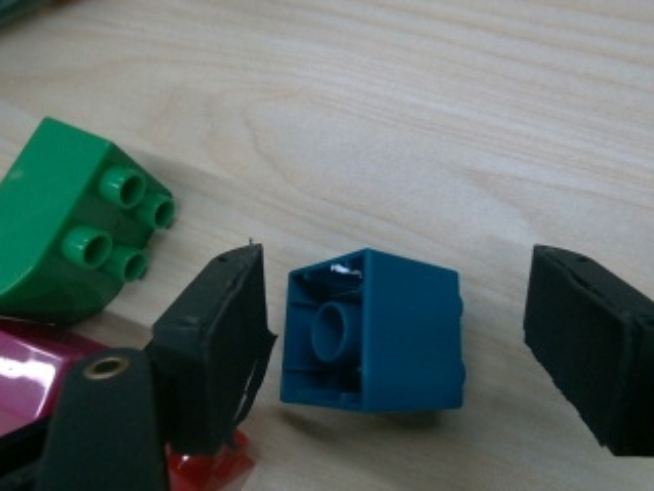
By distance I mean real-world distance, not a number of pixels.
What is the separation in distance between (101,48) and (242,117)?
0.059 meters

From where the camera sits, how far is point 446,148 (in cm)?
12.9

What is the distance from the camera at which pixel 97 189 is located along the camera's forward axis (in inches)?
4.19

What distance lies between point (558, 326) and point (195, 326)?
0.205 feet

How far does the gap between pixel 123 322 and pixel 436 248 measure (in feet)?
0.291

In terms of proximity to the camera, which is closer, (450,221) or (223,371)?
(223,371)

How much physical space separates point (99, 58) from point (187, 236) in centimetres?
7.4

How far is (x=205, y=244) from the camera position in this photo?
0.426 feet

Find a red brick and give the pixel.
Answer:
[211, 465]

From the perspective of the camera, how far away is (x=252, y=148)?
13.7 cm

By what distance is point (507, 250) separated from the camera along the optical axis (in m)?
0.118

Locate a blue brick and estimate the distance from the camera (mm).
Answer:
[375,328], 94 mm

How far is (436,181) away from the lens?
0.414 feet

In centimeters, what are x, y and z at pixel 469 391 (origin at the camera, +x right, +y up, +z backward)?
(3.6, -3.7, -10.9)

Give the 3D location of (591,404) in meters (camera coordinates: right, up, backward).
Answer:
(0.043, -0.026, -0.069)

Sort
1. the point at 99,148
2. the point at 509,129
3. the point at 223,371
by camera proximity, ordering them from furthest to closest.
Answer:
the point at 509,129
the point at 99,148
the point at 223,371

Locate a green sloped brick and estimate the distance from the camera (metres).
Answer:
[50,236], 0.101 metres

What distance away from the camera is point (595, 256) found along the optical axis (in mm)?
114

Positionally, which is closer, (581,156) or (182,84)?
(581,156)

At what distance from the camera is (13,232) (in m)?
0.102
